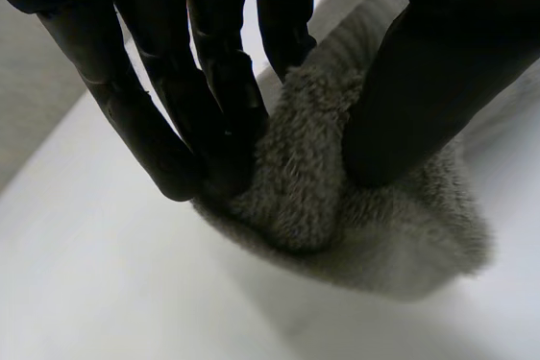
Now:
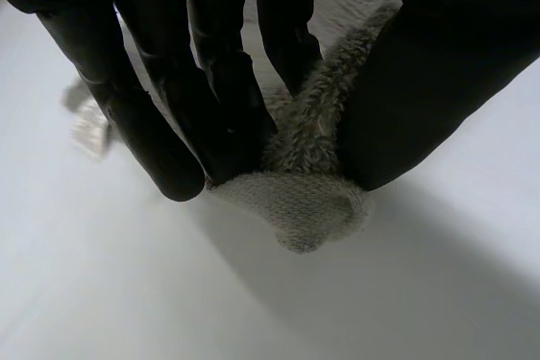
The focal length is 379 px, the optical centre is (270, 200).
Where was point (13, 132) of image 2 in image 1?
[115, 239]
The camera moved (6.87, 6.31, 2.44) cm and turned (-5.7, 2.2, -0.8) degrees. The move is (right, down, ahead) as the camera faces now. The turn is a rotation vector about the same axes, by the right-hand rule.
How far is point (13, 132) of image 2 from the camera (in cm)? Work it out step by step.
Match in image 1: (115, 239)
Lens distortion: small
Without the rotation = (115, 239) rotated by (5.7, -2.2, 0.8) degrees = (98, 199)
Shift in x = 98 - 13 = 85 px
Pixels from centre = 98 - 270 = -172 px
Depth = (focal length × move right - pixels from centre × move ahead) / shift = (379 × 6.87 - (-172) × 2.44) / 85 = (2603.73 - (-419.68)) / 85 = 3023.41 / 85 = 35.6 cm
